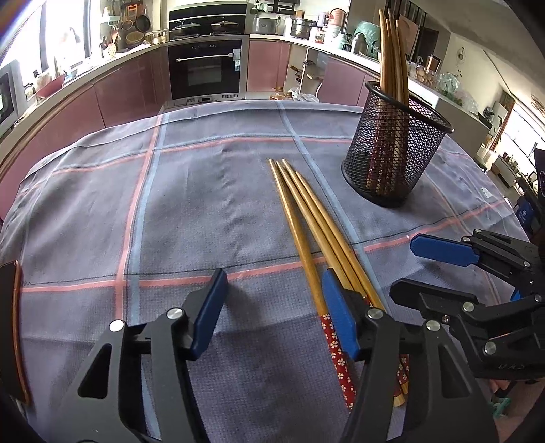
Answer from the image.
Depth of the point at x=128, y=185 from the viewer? 16.2 centimeters
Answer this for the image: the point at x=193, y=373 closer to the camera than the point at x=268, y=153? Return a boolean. true
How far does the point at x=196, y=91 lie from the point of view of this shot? 186.1 centimeters
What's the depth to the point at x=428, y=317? 7.7 centimeters
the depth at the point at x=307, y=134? 24.5 centimeters
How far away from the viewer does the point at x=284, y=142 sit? 22.6 centimeters
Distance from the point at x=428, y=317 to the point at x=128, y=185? 24.8 centimeters
